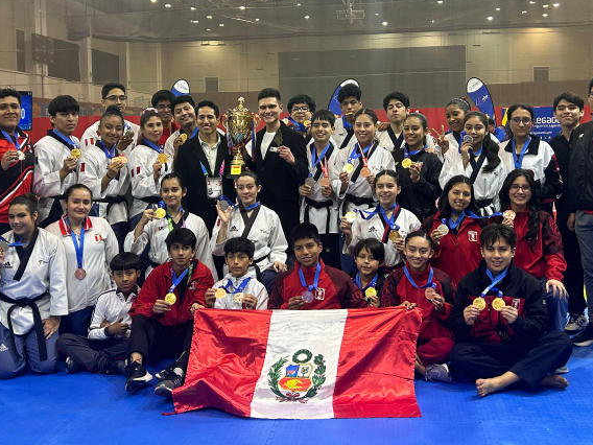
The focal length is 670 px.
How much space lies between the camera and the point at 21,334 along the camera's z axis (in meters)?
4.92

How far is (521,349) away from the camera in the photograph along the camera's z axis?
4.68m

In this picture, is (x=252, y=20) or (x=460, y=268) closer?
(x=460, y=268)

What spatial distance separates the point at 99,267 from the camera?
17.5 feet

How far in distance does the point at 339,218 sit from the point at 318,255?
3.06ft

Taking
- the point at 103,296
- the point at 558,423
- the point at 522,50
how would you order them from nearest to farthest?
the point at 558,423 < the point at 103,296 < the point at 522,50

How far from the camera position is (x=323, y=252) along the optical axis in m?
5.95

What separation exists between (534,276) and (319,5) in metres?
15.6

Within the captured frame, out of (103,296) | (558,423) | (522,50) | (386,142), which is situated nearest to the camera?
(558,423)

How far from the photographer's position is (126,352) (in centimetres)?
504

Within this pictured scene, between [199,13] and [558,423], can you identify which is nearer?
[558,423]

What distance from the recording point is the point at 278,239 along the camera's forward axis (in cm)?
551

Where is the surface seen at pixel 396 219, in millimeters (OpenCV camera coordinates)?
(796, -21, 5364)

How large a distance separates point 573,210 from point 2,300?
460 centimetres

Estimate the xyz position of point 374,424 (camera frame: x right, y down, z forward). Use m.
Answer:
(0.46, 1.20, 3.97)

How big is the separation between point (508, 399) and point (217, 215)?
2833mm

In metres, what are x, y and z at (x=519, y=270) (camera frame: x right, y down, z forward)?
(1.56, 0.33, 4.73)

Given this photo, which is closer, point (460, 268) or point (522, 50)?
point (460, 268)

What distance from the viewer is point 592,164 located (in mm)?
5345

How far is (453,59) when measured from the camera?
18.9 metres

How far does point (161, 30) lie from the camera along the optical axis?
1985 cm

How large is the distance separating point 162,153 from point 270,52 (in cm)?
1404

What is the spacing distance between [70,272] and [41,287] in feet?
0.90
